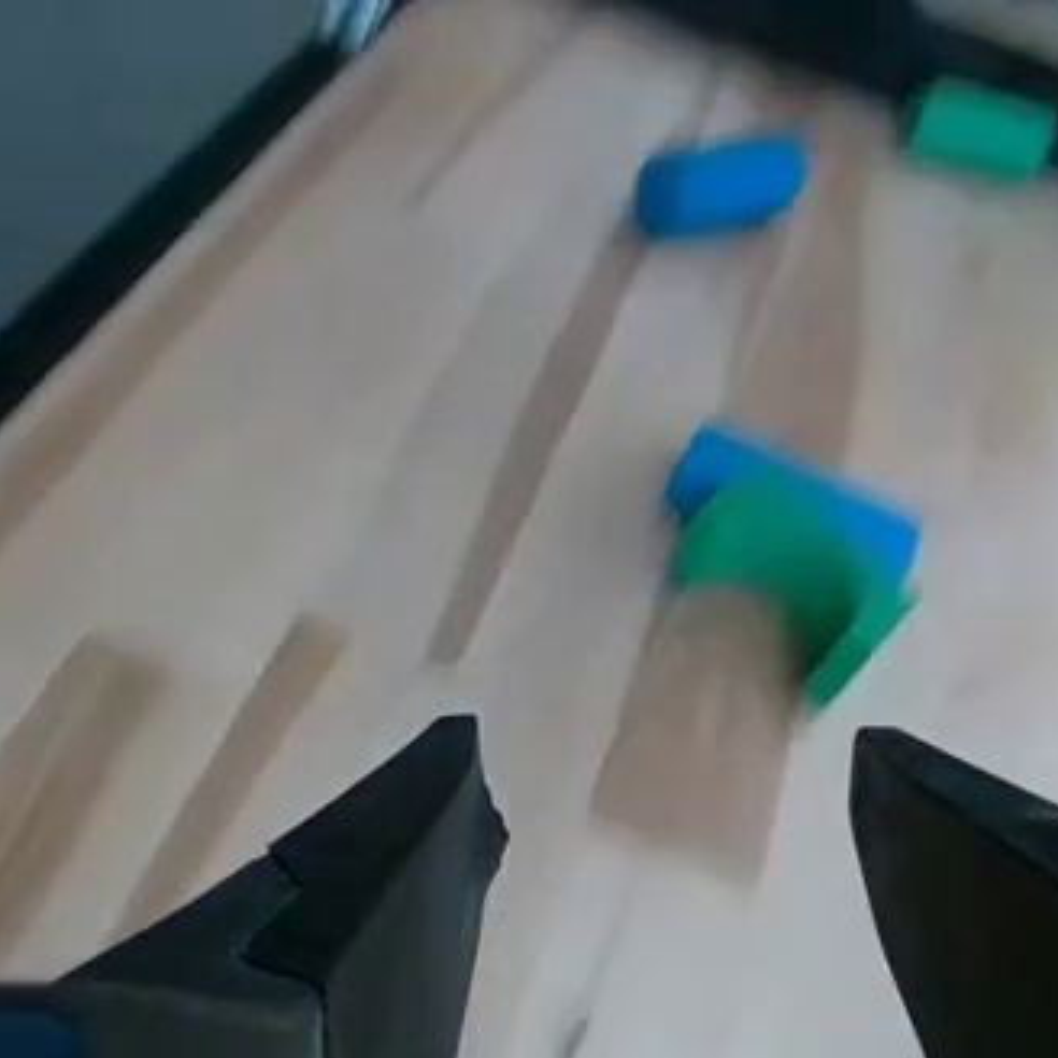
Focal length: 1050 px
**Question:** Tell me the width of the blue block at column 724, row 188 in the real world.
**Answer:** 30 mm

